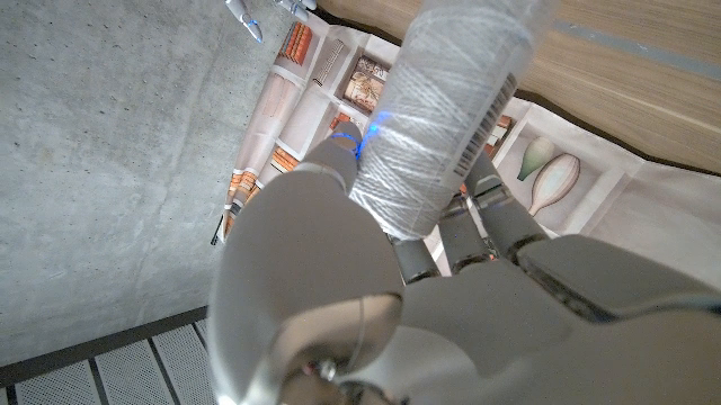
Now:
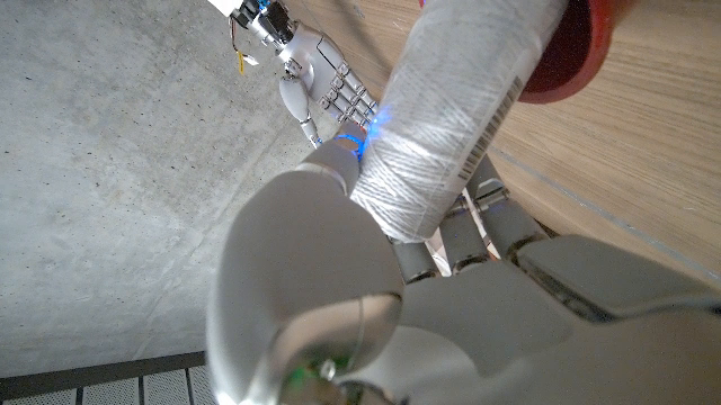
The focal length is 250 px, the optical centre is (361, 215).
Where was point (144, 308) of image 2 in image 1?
[129, 275]
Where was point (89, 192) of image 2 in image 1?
[11, 156]
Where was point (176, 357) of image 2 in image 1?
[179, 315]
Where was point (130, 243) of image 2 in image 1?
[85, 209]
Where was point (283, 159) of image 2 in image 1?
[229, 87]
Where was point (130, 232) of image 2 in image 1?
[80, 196]
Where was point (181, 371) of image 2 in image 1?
[189, 327]
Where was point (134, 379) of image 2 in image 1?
[144, 341]
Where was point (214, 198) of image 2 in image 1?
[164, 144]
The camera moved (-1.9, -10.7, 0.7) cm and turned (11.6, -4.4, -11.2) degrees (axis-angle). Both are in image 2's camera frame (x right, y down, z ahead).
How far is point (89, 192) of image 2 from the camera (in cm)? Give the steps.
Same point in image 1: (11, 156)
Lens distortion: small
Without the rotation = (11, 156) rotated by (-11.6, 4.4, 11.2) degrees = (87, 155)
Disparity in y = 155 - 192 = -37 px
Pixels from centre = 155 - 215 = -60 px
Depth = (focal length * move down - pixels from centre * move ahead) / disparity = (250 * (-10.7) - (-60) * 0.7) / (-37) = (-2675 - (-42)) / (-37) = -2633 / (-37) = 71.2 cm
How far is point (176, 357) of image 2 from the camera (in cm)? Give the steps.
Same point in image 1: (179, 315)
Lens distortion: small, but non-square pixels can throw off triangulation
Depth by eye: about 132.2 cm
